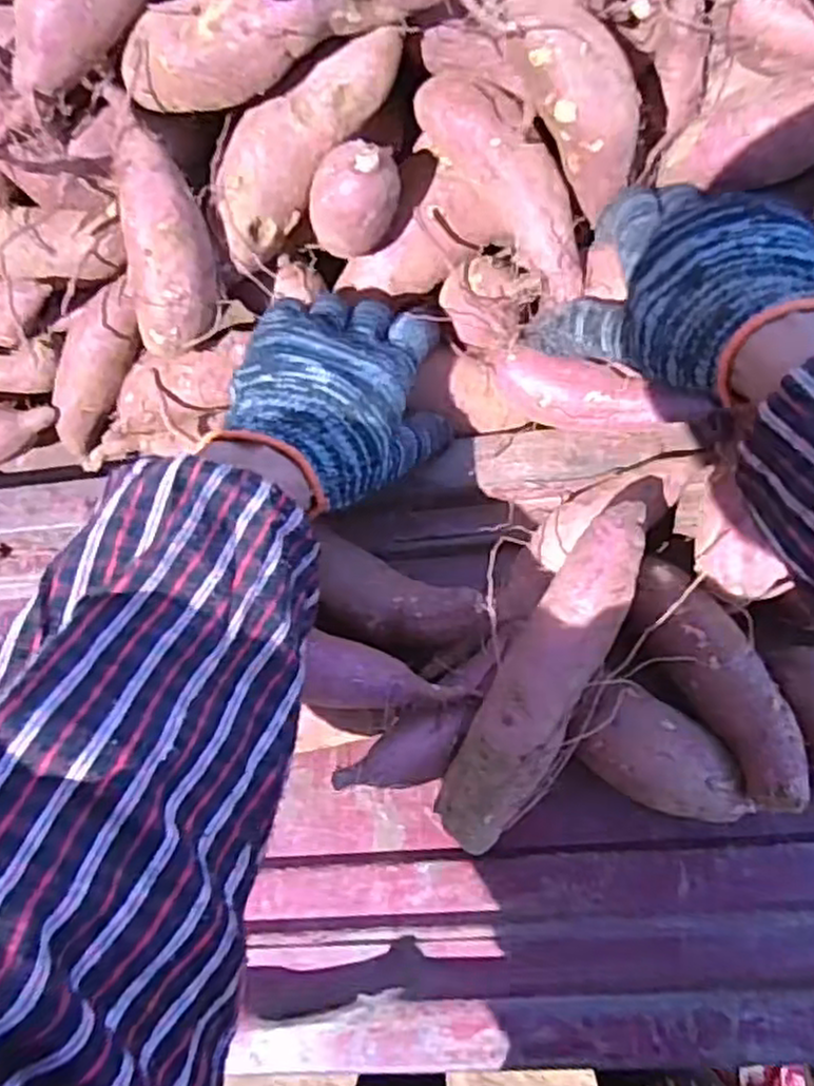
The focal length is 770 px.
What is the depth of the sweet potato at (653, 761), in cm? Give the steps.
Opposite edges: (582, 702), (753, 812)
True size ≈ 10.0 cm
Size in pixels = sqrt((753 - 582)^2 + (812 - 702)^2) = 203 px
Depth = focal length * true size / size in pixels = 770 * 10.0 / 203 = 37.9 cm
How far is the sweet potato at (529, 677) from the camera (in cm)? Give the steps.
Opposite edges: (638, 499), (464, 851)
True size ≈ 18.8 cm
Size in pixels = sqrt((638 - 464)^2 + (851 - 499)^2) = 393 px
Depth = focal length * true size / size in pixels = 770 * 18.8 / 393 = 36.8 cm
